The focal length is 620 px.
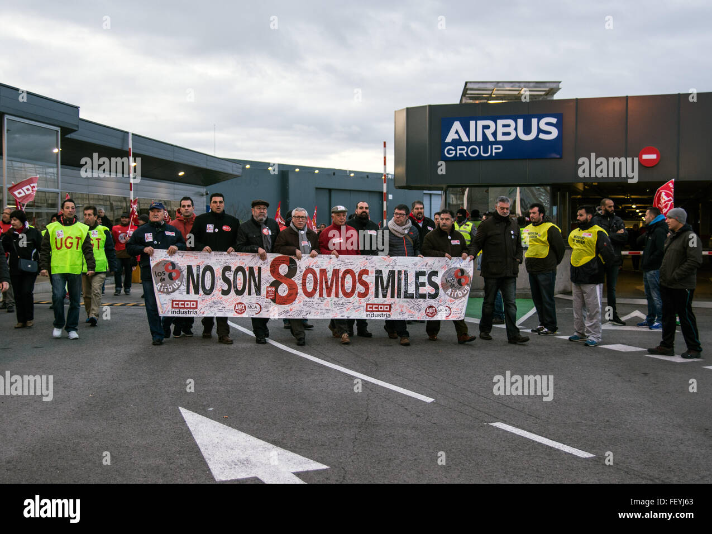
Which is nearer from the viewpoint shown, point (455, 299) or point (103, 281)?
point (455, 299)

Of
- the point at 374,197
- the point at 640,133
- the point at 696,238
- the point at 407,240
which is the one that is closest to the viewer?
the point at 696,238

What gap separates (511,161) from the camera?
16.7m

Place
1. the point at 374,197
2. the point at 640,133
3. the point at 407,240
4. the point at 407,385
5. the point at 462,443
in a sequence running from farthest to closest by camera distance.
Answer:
the point at 374,197
the point at 640,133
the point at 407,240
the point at 407,385
the point at 462,443

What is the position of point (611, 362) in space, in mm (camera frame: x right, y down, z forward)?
(3299, 1238, 7983)

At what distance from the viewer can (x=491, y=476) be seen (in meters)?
4.14

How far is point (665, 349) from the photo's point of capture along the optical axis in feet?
27.6

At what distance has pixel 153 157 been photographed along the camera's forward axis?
1285 inches

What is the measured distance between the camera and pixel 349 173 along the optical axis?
7550 centimetres

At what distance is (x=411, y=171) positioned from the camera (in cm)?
1745

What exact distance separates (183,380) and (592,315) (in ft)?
19.8

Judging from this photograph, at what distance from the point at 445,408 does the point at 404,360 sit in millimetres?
2295

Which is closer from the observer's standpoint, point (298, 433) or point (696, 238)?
point (298, 433)

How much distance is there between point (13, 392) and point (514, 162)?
13643mm

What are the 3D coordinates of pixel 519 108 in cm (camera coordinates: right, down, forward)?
(437, -423, 1651)

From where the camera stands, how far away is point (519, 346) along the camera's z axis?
908 cm

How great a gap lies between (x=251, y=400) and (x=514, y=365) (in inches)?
136

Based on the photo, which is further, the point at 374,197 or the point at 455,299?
the point at 374,197

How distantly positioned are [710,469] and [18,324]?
34.2ft

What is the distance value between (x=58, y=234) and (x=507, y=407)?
297 inches

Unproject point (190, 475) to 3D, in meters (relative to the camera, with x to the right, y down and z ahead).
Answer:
(-1.10, 1.39, 4.14)

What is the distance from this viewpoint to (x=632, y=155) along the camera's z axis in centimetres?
1586

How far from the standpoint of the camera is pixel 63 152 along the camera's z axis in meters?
28.5
